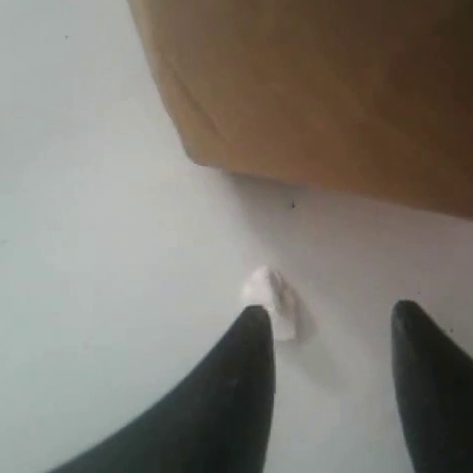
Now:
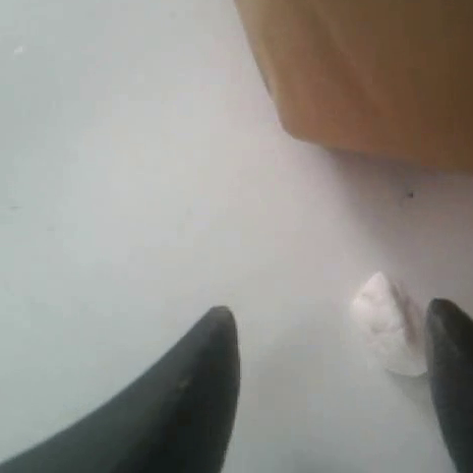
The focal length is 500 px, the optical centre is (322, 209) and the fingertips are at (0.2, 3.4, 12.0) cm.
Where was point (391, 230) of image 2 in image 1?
[274, 233]
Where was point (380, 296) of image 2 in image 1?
[262, 282]
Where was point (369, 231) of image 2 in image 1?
[257, 235]
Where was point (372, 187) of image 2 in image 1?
[261, 201]
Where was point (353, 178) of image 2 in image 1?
[245, 194]
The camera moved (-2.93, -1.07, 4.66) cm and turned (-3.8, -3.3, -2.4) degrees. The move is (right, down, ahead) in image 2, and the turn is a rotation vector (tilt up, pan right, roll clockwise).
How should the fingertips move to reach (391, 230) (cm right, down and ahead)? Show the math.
Match in image 1: (274, 233)
Lens distortion: small
With the camera's turn undone = (274, 233) rotated by (3.8, 3.3, 2.4) degrees = (303, 198)
Shift in x = 303 - 391 = -88 px
Pixels from centre = 303 - 322 = -19 px
Depth = (focal length * move right - pixels from centre * move ahead) / shift = (500 * (-2.93) - (-19) * 4.66) / (-88) = (-1465 - (-88.54)) / (-88) = -1376.46 / (-88) = 15.6 cm
Right of the camera = (x - centre x) * depth / focal length = (391 - 322) * 15.6 / 500 = 2.2 cm
Down from the camera = (y - centre y) * depth / focal length = (230 - 209) * 15.6 / 500 = 0.7 cm
Offset = (right, down, depth) - fingertips = (2.2, 0.7, 15.6) - (0.2, 3.4, 12.0) = (2.0, -2.7, 3.6) cm
Is that point where the fingertips would close? no
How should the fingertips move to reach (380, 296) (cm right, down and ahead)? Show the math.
Match in image 1: (262, 282)
Lens distortion: small
With the camera's turn undone = (262, 282) rotated by (3.8, 3.3, 2.4) degrees = (289, 246)
Shift in x = 289 - 380 = -91 px
Pixels from centre = 289 - 322 = -33 px
Depth = (focal length * move right - pixels from centre * move ahead) / shift = (500 * (-2.93) - (-33) * 4.66) / (-91) = (-1465 - (-153.78)) / (-91) = -1311.22 / (-91) = 14.4 cm
Right of the camera = (x - centre x) * depth / focal length = (380 - 322) * 14.4 / 500 = 1.7 cm
Down from the camera = (y - centre y) * depth / focal length = (296 - 209) * 14.4 / 500 = 2.5 cm
Offset = (right, down, depth) - fingertips = (1.7, 2.5, 14.4) - (0.2, 3.4, 12.0) = (1.5, -0.9, 2.4) cm
Is that point where the fingertips would close? no
